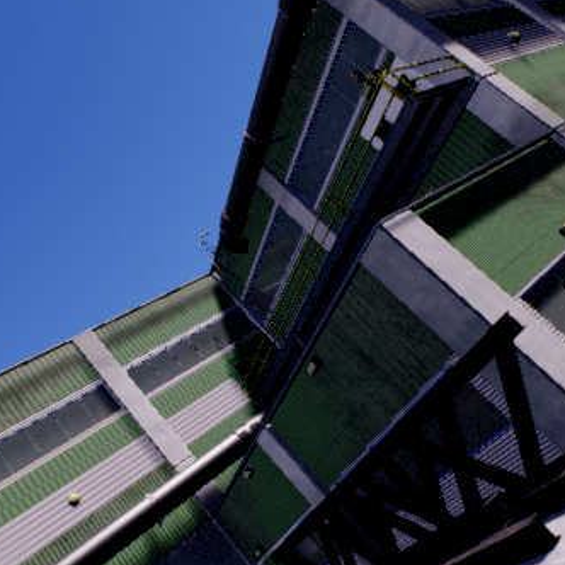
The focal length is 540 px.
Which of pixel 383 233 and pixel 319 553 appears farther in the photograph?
pixel 319 553

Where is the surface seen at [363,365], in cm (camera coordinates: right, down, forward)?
(176, 181, 1167)

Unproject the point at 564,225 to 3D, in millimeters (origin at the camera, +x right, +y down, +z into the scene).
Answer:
(6068, -1206, 11568)

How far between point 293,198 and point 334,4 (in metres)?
7.35

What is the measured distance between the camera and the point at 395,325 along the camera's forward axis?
10.6m

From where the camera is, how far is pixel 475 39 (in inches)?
698

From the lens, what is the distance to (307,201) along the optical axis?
73.9ft

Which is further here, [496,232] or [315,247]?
[315,247]

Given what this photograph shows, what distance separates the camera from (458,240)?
1040 centimetres

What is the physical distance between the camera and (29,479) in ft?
67.0

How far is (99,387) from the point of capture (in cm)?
2370

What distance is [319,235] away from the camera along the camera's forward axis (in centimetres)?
2242

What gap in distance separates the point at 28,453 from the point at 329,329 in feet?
50.0

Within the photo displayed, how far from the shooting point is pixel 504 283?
9.96 m

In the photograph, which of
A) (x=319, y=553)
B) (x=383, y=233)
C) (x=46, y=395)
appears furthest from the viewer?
(x=46, y=395)

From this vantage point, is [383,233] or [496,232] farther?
[496,232]

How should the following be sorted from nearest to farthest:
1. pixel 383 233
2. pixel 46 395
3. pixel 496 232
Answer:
1. pixel 383 233
2. pixel 496 232
3. pixel 46 395

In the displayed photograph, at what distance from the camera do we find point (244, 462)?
17.1 meters

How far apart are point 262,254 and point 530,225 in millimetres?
15752

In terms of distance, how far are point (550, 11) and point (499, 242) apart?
17065 mm

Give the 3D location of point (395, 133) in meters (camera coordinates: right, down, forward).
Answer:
(2.99, -3.89, 14.43)

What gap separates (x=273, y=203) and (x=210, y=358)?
799 centimetres

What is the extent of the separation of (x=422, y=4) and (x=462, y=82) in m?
5.10
